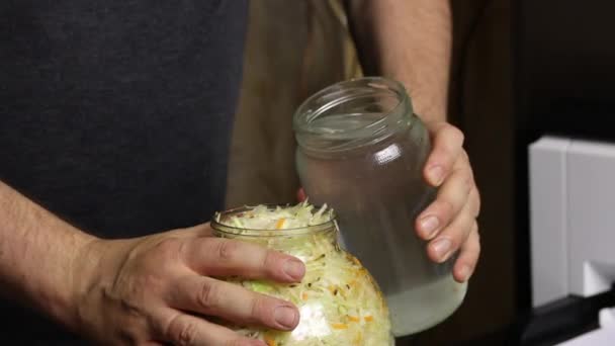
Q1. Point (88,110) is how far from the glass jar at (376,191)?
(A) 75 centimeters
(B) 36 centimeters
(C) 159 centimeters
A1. (B)

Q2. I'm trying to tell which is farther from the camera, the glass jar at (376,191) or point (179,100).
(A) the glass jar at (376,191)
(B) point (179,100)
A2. (B)

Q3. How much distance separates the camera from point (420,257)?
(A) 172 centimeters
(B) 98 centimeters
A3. (B)

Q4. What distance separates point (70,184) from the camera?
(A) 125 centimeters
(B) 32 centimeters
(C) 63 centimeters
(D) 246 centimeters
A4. (A)

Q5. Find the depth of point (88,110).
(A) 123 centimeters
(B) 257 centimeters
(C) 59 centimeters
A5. (A)

